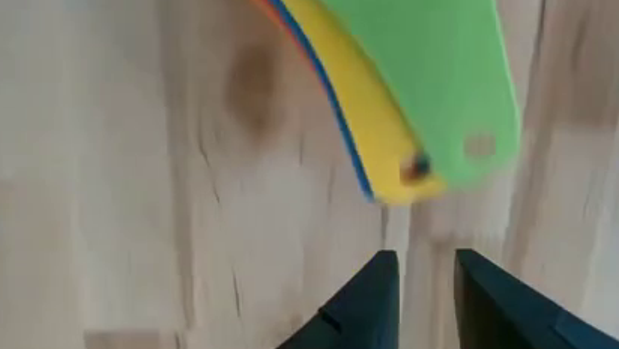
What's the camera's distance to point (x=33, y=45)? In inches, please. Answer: approx. 7.2in
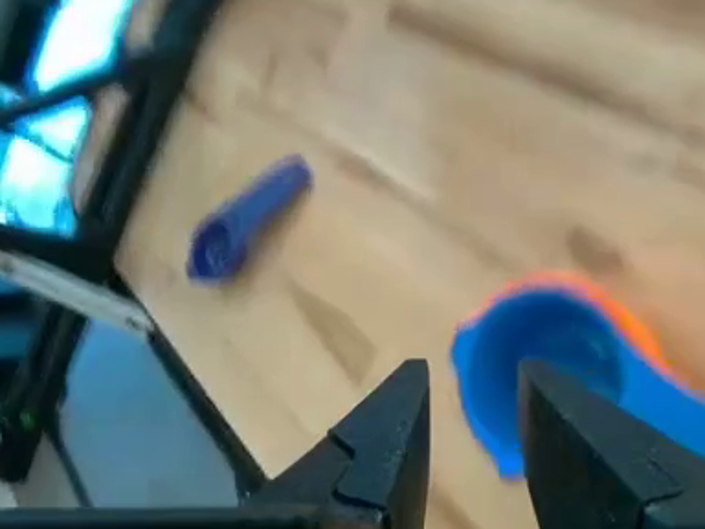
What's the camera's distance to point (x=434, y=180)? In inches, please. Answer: approx. 14.6in
